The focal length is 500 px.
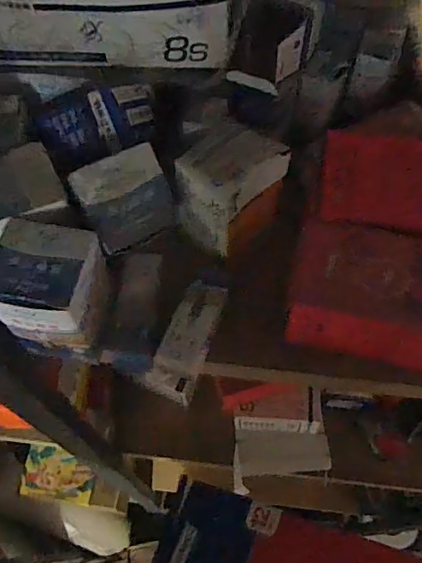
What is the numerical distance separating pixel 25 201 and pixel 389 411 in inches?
19.90

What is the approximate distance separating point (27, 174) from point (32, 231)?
41mm

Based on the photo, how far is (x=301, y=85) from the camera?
32.3 cm

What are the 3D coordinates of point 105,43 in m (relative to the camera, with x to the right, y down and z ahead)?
(-0.060, -0.134, 0.299)

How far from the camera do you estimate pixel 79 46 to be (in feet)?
0.99

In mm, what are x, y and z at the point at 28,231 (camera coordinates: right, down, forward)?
(-93, -23, 258)

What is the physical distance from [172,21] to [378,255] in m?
0.17

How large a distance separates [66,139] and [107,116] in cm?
2.8

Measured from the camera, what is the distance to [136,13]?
0.28 meters

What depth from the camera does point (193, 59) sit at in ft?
1.01

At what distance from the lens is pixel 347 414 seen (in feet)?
2.01

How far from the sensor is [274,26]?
29.7 cm

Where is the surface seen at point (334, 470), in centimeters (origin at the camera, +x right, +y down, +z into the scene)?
(15.4, 24.0, 59.8)

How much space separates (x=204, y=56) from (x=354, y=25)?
0.12 m

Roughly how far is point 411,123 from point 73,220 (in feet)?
0.80

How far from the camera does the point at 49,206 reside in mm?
270

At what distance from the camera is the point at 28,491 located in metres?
0.85

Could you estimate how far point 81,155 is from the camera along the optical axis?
292 millimetres
